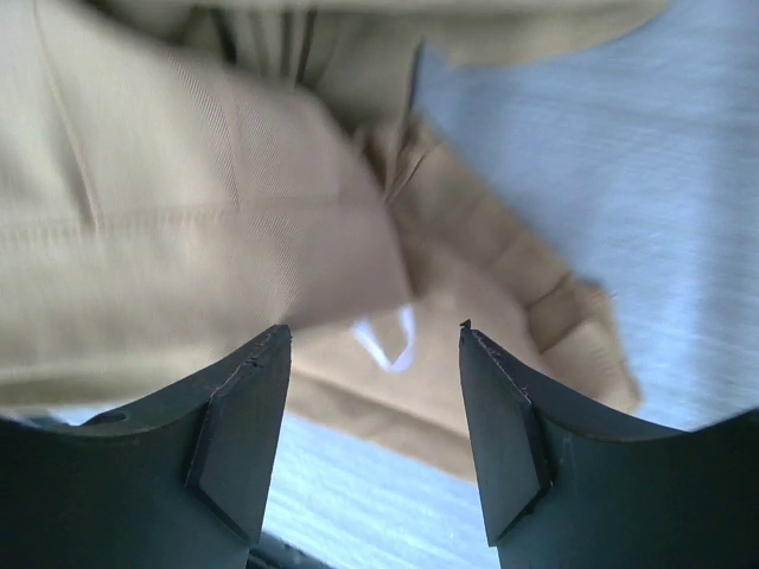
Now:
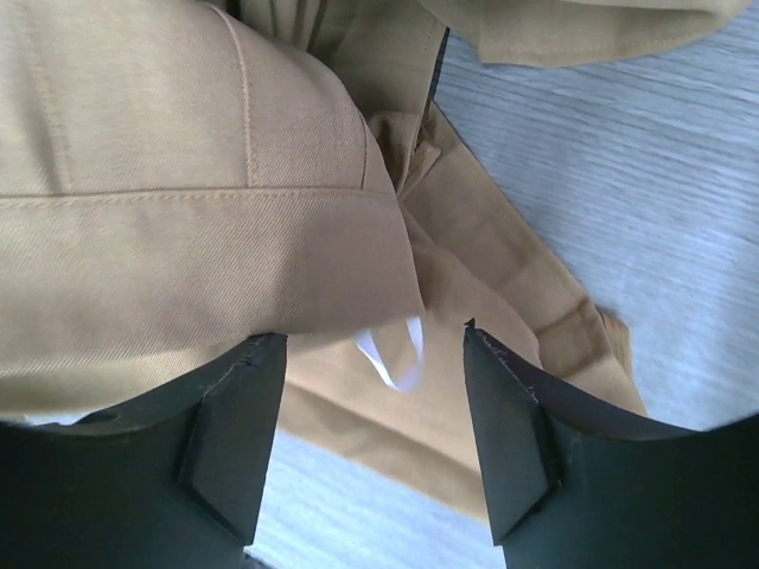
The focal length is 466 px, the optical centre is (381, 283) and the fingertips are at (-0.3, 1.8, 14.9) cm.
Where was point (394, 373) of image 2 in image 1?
[392, 358]
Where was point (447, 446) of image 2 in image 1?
[456, 422]
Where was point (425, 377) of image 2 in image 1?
[419, 359]
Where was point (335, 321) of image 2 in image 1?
[329, 317]
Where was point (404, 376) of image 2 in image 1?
[400, 359]
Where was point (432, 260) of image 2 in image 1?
[422, 251]
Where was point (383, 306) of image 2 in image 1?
[374, 300]
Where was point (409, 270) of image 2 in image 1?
[397, 266]
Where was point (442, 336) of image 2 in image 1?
[433, 321]
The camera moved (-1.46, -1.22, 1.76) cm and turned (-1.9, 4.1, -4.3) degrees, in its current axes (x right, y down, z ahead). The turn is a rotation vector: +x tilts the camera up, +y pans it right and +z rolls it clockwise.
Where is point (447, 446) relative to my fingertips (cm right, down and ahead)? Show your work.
Match in image 1: (456, 422)
Lens distortion: small
Corrected for the turn = (456, 422) rotated by (1.9, -4.1, 4.3) degrees = (412, 408)
Parallax in y = 408 - 446 = -38 px
Pixels from centre = 408 - 283 = 125 px
Depth = (focal length · move down - pixels from centre · move ahead) / parallax = (466 · (-1.22) - 125 · 1.76) / (-38) = (-568.52 - 220) / (-38) = -788.52 / (-38) = 20.8 cm
Right of the camera = (x - centre x) · depth / focal length = (447 - 381) · 20.8 / 466 = 2.9 cm
Down from the camera = (y - centre y) · depth / focal length = (446 - 283) · 20.8 / 466 = 7.3 cm
From the fingertips = (right, down, depth) - fingertips = (2.9, 7.3, 20.8) - (-0.3, 1.8, 14.9) = (3.2, 5.5, 5.9) cm
Between the fingers? no
